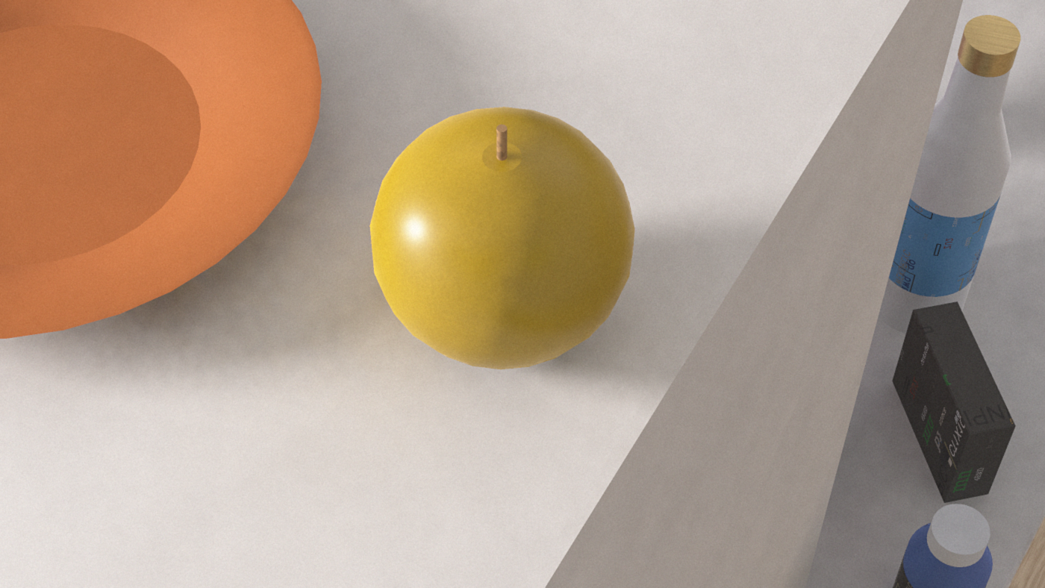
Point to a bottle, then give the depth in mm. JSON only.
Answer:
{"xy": [955, 177], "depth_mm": 1019}

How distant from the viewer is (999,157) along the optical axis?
1019mm

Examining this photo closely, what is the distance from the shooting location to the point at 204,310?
48.9 cm

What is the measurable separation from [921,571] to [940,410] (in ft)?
0.401

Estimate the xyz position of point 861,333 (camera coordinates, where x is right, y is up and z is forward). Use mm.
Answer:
(147, -17, 787)

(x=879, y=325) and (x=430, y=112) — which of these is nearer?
(x=430, y=112)

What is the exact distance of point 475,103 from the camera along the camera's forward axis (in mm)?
535

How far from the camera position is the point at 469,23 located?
55.6 cm

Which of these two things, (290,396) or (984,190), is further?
(984,190)

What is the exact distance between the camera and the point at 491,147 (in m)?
0.442

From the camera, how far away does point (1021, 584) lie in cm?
207.8

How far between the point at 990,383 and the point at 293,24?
0.607 metres

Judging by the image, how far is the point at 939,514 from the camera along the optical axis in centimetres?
94.0

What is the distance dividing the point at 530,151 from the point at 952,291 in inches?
27.87

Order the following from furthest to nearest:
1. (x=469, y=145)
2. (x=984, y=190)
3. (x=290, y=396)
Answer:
(x=984, y=190) → (x=290, y=396) → (x=469, y=145)

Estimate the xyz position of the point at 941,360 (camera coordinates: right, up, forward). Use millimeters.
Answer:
(238, -37, 1030)

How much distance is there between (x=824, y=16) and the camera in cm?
55.8

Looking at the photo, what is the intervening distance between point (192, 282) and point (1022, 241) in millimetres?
801
